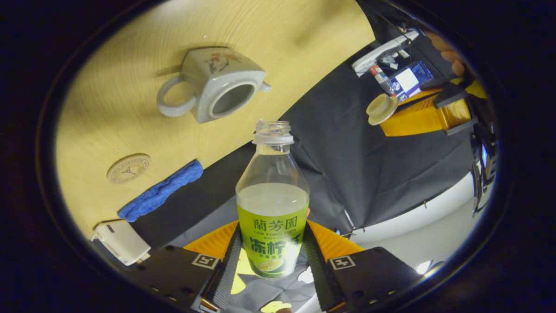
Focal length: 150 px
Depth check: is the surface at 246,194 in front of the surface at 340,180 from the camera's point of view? Yes
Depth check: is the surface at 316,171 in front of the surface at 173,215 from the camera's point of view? No
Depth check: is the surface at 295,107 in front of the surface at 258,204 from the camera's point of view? No
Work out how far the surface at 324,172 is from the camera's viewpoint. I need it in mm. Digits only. 890
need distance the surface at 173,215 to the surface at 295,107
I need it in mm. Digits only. 818
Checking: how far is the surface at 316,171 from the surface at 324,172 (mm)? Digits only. 57
